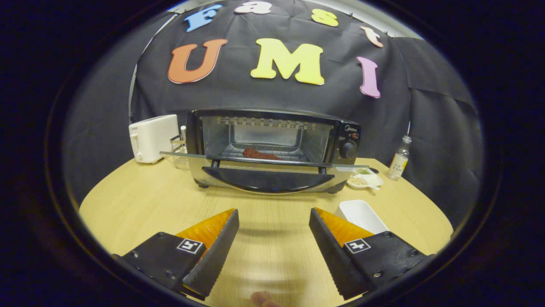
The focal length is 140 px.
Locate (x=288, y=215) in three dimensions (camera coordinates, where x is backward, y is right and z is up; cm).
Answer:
(-25.2, 3.2, -13.9)

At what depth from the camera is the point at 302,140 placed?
1.463 feet

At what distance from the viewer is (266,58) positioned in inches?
20.52

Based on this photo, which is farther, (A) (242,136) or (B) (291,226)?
(A) (242,136)

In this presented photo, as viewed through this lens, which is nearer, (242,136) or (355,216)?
(355,216)

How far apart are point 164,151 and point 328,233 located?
56.6 centimetres

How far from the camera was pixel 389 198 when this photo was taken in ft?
0.956

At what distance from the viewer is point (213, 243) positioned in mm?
74

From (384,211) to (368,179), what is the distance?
15.5 cm

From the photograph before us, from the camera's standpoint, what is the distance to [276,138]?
47.0 centimetres

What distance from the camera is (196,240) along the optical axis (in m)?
0.072

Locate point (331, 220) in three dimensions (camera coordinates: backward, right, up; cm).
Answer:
(-10.7, 5.4, -7.0)

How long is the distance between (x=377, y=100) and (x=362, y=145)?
34.6 centimetres

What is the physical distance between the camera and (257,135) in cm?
46.4

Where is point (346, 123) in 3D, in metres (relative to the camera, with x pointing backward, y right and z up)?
(-0.238, 0.141, 0.066)

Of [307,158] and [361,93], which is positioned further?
[361,93]

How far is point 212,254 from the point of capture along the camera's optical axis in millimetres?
62

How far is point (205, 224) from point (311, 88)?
691 mm

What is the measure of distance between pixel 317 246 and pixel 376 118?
2.767ft

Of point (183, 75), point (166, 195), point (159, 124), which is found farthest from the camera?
point (183, 75)

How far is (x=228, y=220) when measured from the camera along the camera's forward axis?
4.47 inches

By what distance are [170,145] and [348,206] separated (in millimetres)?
620

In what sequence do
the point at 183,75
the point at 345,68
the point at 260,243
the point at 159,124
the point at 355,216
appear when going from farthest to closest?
the point at 345,68 > the point at 183,75 > the point at 159,124 > the point at 355,216 > the point at 260,243
